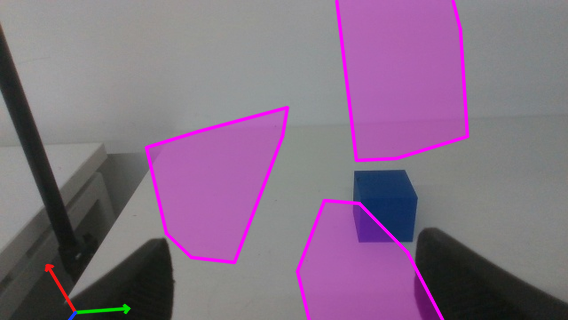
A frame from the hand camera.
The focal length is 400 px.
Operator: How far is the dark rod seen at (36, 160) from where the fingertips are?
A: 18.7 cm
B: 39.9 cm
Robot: B
